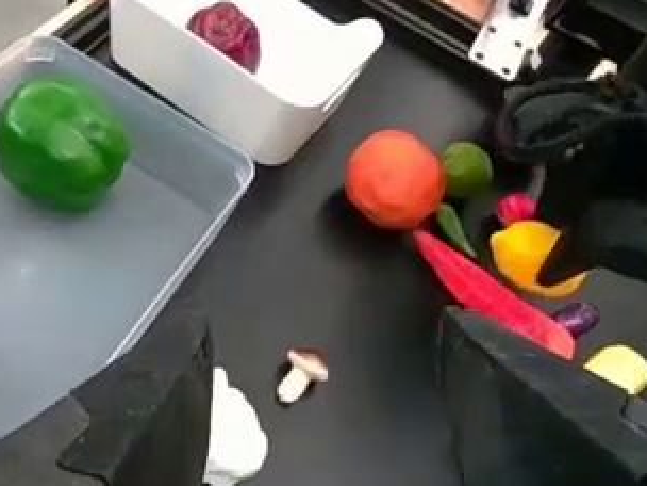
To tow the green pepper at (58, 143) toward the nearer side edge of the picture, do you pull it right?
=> no
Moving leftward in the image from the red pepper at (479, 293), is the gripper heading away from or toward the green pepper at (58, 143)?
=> toward
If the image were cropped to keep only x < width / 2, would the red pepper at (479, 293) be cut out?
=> yes
